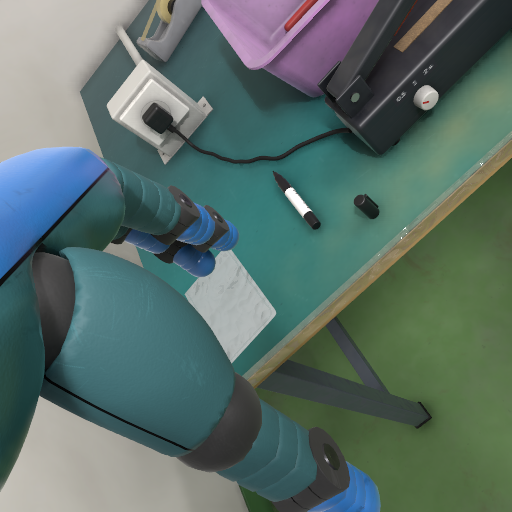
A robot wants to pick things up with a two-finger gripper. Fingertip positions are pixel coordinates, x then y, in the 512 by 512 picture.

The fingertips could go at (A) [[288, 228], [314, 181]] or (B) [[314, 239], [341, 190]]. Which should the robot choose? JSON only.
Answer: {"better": "A", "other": "slips"}

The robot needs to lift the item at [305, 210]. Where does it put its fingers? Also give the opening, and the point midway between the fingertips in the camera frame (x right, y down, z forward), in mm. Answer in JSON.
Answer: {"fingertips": [[287, 208], [306, 189]], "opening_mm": 36, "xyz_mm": [53, -74, 622]}

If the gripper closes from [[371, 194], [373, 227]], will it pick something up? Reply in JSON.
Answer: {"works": true}

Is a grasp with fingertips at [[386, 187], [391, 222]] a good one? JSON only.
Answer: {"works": false, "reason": "slips"}

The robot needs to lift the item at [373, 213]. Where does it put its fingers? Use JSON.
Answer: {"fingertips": [[359, 223], [384, 197]]}

